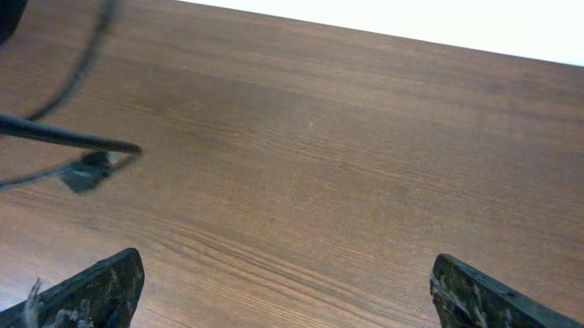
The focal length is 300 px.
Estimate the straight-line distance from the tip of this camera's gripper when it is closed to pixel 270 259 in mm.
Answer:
281

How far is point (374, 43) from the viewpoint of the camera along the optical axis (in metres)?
0.477

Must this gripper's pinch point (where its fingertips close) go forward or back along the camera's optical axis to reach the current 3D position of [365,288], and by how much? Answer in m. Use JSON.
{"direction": "forward", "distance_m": 0.247}

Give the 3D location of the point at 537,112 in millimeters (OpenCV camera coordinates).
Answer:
(345, -70, 410)

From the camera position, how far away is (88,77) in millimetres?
495

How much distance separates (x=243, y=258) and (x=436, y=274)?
30.1 centimetres

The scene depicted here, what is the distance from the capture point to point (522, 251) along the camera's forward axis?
343 millimetres

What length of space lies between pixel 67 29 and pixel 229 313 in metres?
0.581

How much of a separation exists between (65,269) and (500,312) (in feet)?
1.532

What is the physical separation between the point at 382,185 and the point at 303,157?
11.2cm

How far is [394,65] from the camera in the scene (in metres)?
0.458

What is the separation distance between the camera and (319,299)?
0.341 meters

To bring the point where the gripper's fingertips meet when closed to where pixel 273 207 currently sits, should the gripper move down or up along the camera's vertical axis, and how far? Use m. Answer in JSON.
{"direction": "down", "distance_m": 0.023}

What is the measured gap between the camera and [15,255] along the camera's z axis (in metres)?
0.387

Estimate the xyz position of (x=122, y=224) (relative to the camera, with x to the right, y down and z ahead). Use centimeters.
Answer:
(-22.3, 8.3, 39.3)

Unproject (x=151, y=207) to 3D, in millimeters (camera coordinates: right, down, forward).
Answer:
(-186, 60, 399)

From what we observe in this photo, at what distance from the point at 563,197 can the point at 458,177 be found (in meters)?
0.124

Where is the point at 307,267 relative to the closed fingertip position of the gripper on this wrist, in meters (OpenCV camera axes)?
(0.022, 0.091, 0.260)

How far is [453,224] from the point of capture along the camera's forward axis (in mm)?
361

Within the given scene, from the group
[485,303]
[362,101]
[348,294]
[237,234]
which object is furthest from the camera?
[362,101]

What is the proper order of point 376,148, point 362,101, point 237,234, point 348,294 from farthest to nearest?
point 362,101 → point 376,148 → point 237,234 → point 348,294

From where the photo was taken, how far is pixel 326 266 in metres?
0.354

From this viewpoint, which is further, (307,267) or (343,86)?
(343,86)

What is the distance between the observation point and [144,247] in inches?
14.90

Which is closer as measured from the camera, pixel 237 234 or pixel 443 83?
pixel 237 234

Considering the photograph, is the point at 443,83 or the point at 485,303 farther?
the point at 443,83

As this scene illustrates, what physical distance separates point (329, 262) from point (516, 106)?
34.4 centimetres
